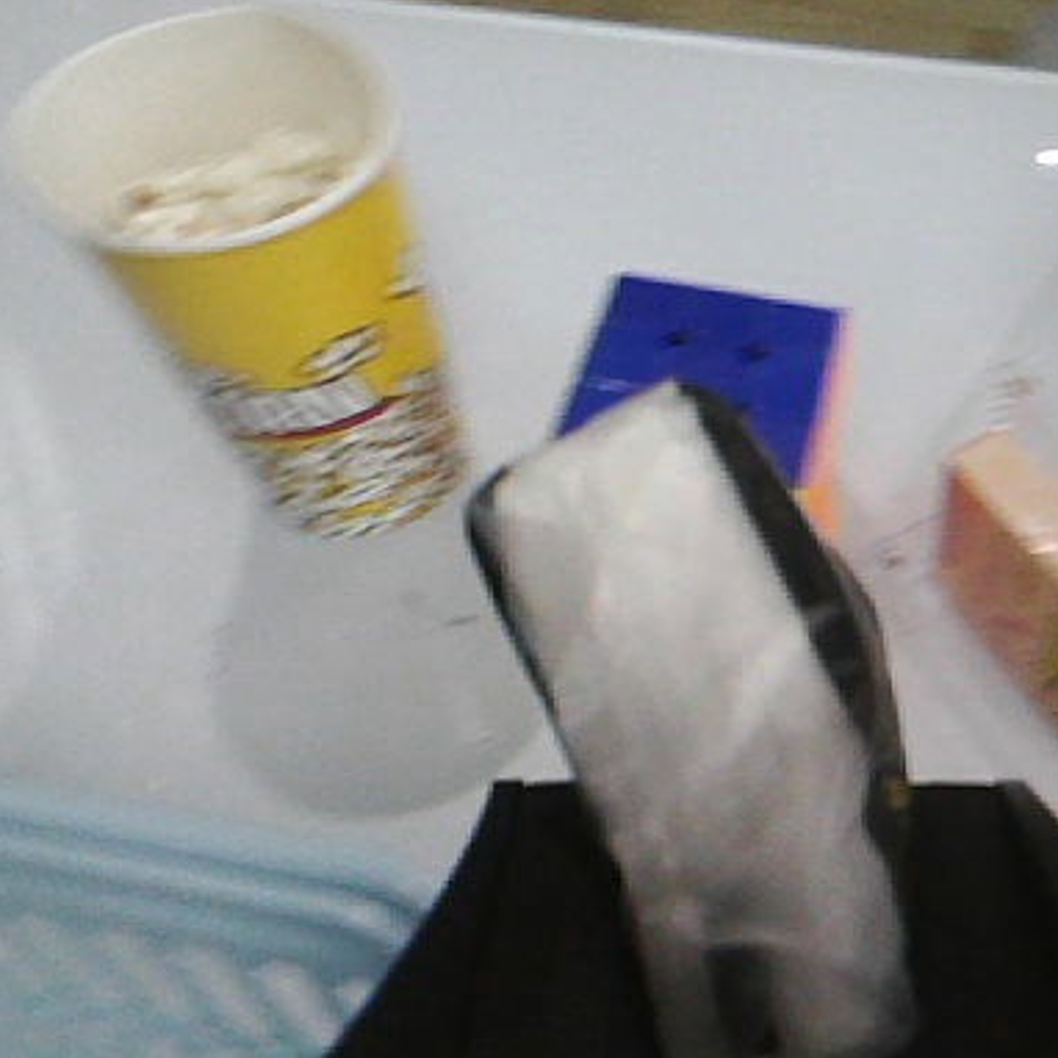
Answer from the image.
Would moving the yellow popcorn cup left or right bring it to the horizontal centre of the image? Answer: Right.
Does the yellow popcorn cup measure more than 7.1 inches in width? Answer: No.
